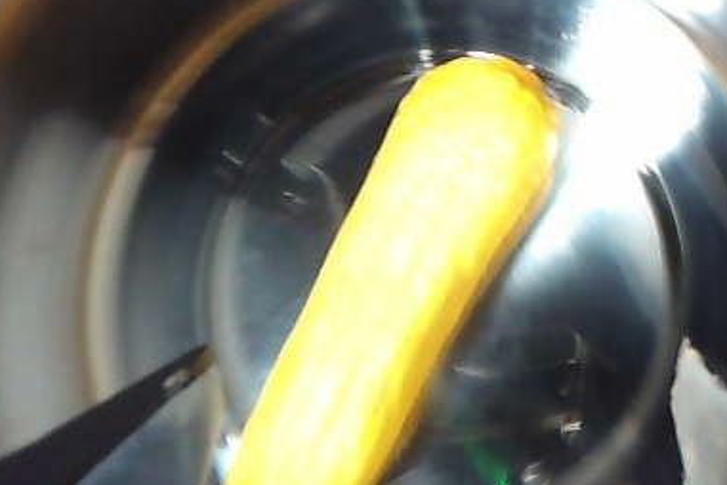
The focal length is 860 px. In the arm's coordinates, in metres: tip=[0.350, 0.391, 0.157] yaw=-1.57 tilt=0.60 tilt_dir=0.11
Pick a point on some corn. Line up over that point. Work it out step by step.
Corn: pixel (453, 193)
Going straight down, the gripper lands at: (469, 381)
Error right in the picture ≈ -0.003 m
Error up in the picture ≈ 0.040 m
Picture right, in the arm's axes = (cos(yaw), sin(yaw)) = (cos(-1.57), sin(-1.57)) = (0.001, -1.000)
Picture up, in the arm's axes = (-sin(yaw), cos(yaw)) = (1.000, 0.001)
Move = error right × picture right + error up × picture up = -0.003 × (0.001, -1.000) + 0.040 × (1.000, 0.001) = (0.040, 0.003) m
Goal = tip + move = (0.350, 0.391) + (0.040, 0.003) = (0.390, 0.394) m
Distance to move = √(0.040² + 0.003²) = 0.040 m
Lined up before moving (within 0.02 m)? 0.040 ≥ 0.02, so no
